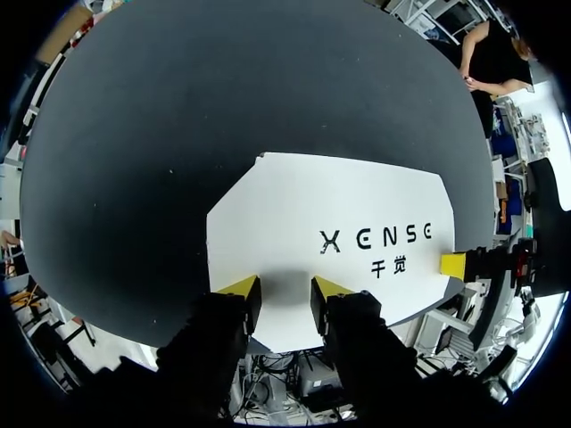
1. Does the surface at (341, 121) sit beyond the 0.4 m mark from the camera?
no
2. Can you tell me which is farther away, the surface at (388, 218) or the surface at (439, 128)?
the surface at (439, 128)
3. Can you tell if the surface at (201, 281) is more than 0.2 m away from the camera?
no
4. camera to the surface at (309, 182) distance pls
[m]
0.140 m
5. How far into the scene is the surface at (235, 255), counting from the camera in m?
0.129 m
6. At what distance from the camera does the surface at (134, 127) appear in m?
0.130 m
